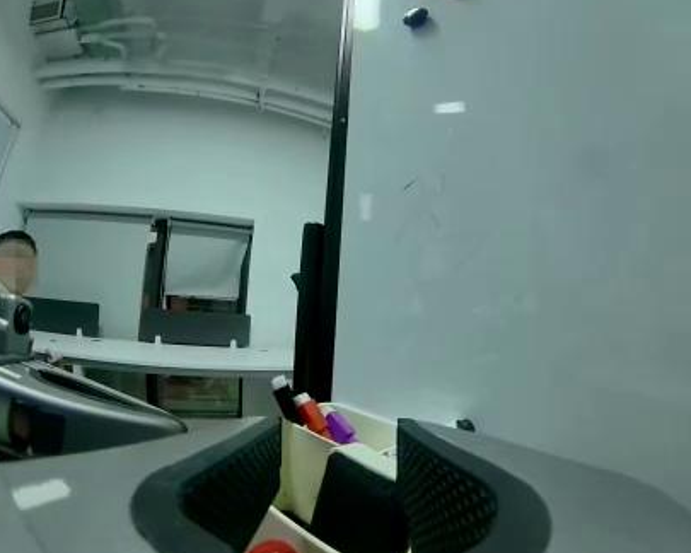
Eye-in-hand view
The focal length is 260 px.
Q: Give a pixel on any markers, and its distance along the optical axis in cm.
A: x=311, y=420, 17 cm
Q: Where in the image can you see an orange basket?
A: I can't spot any orange basket.
Q: How much distance separates the camera from point x=340, y=210? Roughly is fine. Reply in plain English.
A: Roughly 24 cm from the viewpoint.
Q: Camera distance of point x=435, y=93? Roughly is fine. Reply in plain English.
A: Estimated at 20 cm.
